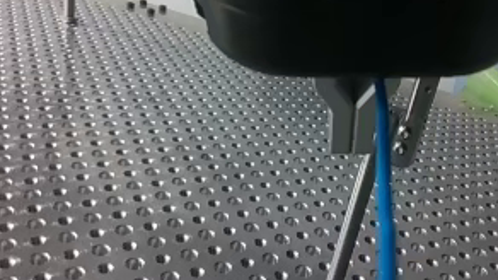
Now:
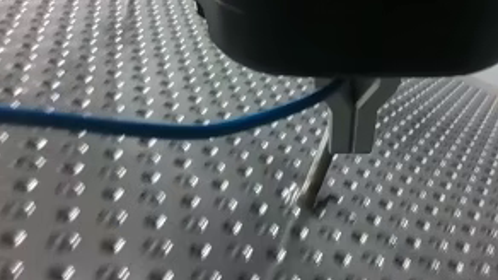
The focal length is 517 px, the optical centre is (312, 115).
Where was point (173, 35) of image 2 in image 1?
[133, 139]
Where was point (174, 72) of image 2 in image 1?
[150, 199]
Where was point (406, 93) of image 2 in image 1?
hidden
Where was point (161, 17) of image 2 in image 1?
[114, 117]
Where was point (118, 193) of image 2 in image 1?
out of view
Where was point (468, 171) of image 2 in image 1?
[444, 229]
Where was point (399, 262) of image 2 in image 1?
out of view
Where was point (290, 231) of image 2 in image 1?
out of view
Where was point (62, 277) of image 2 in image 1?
out of view
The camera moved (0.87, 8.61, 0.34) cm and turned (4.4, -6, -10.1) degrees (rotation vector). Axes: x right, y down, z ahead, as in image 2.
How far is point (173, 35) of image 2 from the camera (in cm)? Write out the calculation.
Same point in image 1: (133, 139)
Lens distortion: small
Corrected for the turn = (133, 139) rotated by (-4.4, 6, 10.1) degrees = (186, 151)
Shift in y = 151 − 35 = 116 px
Pixels from centre = 151 − 115 = 36 px
Depth = (focal length × move down − pixels from centre × move ahead) ÷ shift = (517 × 8.61 − 36 × 0.34) ÷ 116 = (4451.37 − 12.24) ÷ 116 = 4439.13 ÷ 116 = 38.3 cm
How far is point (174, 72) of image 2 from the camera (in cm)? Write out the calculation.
Same point in image 1: (150, 199)
Lens distortion: small
Corrected for the turn = (150, 199) rotated by (-4.4, 6, 10.1) degrees = (190, 212)
Shift in y = 212 − 72 = 140 px
Pixels from centre = 212 − 115 = 97 px
Depth = (focal length × move down − pixels from centre × move ahead) ÷ shift = (517 × 8.61 − 97 × 0.34) ÷ 140 = (4451.37 − 32.98) ÷ 140 = 4418.39 ÷ 140 = 31.6 cm
